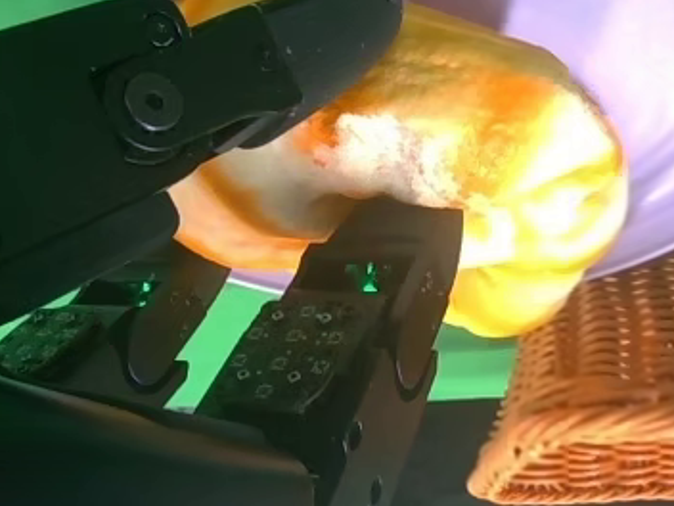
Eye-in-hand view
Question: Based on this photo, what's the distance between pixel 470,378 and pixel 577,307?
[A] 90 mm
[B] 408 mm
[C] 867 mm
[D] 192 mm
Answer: [D]

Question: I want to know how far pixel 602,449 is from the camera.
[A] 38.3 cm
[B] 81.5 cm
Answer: [A]

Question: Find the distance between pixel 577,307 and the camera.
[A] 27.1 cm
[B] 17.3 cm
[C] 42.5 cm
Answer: [A]

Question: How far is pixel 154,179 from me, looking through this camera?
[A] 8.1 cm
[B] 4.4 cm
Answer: [A]

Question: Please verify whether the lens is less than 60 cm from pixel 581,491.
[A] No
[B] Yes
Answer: [B]

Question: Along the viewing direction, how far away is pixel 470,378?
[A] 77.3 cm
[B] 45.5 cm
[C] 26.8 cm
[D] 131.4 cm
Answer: [B]

